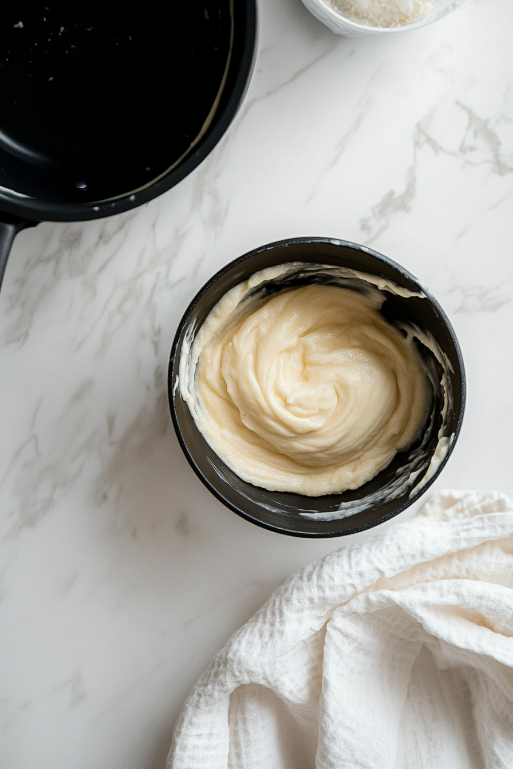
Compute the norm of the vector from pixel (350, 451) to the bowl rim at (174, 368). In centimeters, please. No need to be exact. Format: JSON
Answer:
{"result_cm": 13}
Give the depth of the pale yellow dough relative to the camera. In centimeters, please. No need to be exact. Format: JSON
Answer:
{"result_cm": 57}
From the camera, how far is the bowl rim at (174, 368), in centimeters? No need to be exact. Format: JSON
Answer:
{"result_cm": 52}
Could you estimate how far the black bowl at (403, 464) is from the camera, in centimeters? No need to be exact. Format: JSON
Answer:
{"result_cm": 57}
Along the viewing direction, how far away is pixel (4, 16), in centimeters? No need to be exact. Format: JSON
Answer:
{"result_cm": 52}
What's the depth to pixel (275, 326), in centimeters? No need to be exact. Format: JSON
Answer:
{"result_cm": 57}
